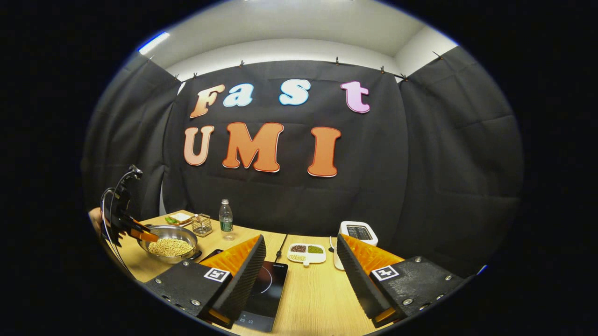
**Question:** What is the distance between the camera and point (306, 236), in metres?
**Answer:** 0.711 metres, roughly.

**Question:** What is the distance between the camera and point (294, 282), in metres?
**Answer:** 0.334 metres, roughly.

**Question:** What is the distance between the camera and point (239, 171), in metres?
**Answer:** 0.765 metres, roughly.

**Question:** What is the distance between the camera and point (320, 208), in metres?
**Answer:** 0.745 metres, roughly.

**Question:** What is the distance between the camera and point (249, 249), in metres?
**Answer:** 0.113 metres, roughly.

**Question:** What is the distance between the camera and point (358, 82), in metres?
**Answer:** 0.715 metres, roughly.

